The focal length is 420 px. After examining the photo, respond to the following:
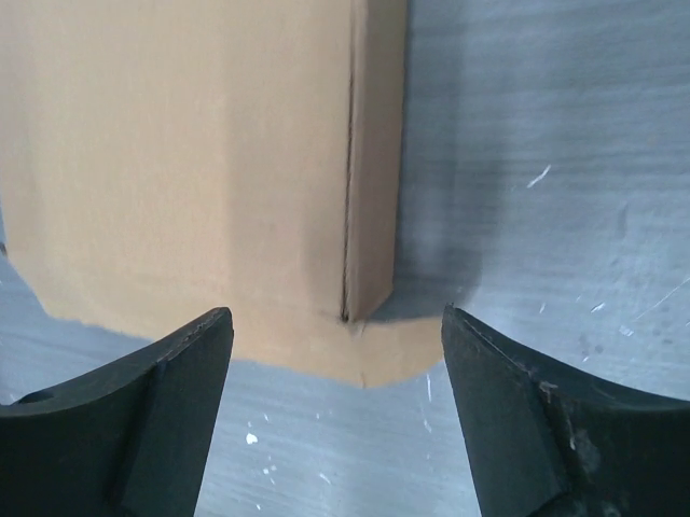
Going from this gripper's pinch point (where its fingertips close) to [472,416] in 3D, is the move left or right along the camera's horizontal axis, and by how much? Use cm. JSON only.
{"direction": "right", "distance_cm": 3.9}

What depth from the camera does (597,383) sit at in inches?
3.14

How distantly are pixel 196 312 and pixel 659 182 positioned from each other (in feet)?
0.786

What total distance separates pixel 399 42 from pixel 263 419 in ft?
0.874

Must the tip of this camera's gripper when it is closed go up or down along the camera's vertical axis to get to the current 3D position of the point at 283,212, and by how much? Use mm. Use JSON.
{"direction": "up", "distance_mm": 42}

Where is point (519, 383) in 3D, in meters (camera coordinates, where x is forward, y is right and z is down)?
(0.085, 0.036, 0.024)

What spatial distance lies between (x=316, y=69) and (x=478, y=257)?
127mm

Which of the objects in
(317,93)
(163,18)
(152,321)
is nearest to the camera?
(317,93)

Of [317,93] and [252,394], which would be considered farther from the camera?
[252,394]

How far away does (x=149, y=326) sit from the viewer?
0.260 metres

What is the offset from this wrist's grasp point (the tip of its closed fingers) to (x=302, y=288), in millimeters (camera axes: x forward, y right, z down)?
(56, -16, -6)

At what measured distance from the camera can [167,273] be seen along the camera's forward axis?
0.785 feet

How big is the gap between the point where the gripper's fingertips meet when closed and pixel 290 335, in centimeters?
7.8

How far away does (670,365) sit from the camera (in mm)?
205

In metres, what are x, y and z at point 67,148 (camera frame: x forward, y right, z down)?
(0.251, -0.163, -0.069)

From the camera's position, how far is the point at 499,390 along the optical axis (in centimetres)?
9.6

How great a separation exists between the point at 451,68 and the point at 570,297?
13.3 cm

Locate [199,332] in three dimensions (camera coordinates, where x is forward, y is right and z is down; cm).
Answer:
(11.8, -3.9, 1.9)

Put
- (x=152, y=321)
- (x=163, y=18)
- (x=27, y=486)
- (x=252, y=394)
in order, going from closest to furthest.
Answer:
(x=27, y=486) < (x=163, y=18) < (x=152, y=321) < (x=252, y=394)

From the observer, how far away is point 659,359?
0.206 m

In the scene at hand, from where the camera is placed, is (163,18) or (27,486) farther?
(163,18)

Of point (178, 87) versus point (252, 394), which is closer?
point (178, 87)

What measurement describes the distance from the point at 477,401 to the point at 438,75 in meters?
0.172

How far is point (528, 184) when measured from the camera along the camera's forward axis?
21.3 cm

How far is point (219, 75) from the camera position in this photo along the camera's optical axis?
0.657 ft

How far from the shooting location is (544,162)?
208 millimetres

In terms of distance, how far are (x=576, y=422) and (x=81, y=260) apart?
0.940 feet
